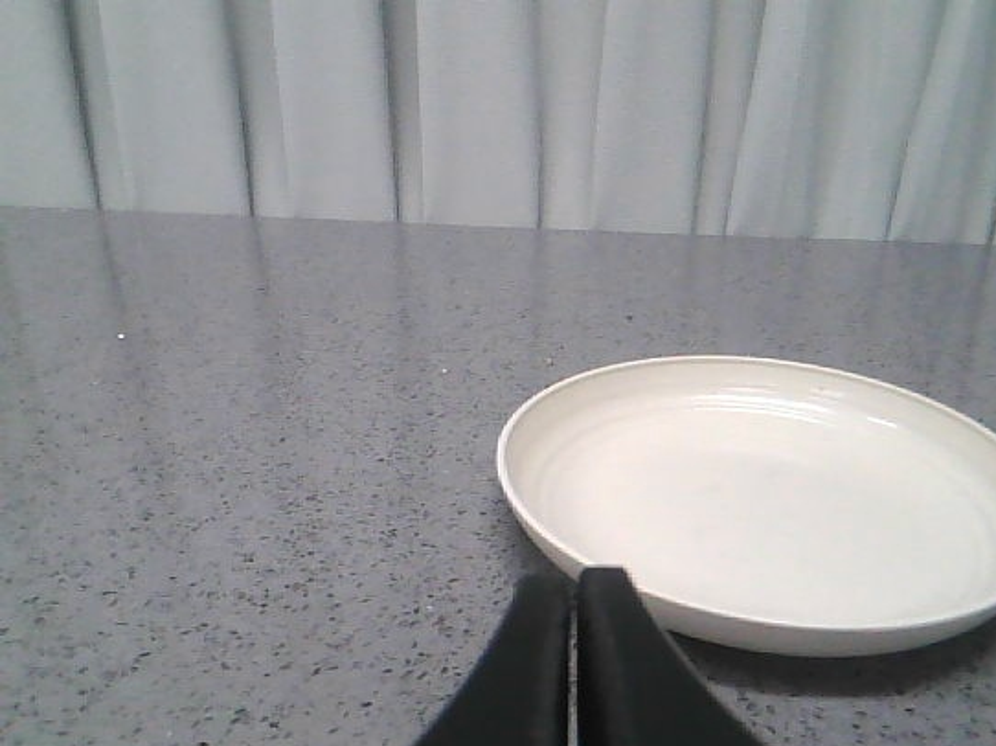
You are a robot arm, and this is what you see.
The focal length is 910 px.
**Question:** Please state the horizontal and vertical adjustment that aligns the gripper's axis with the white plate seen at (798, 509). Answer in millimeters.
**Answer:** 89 millimeters to the right / 93 millimeters down

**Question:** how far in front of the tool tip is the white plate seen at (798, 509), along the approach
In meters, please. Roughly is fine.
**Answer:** 0.20 meters

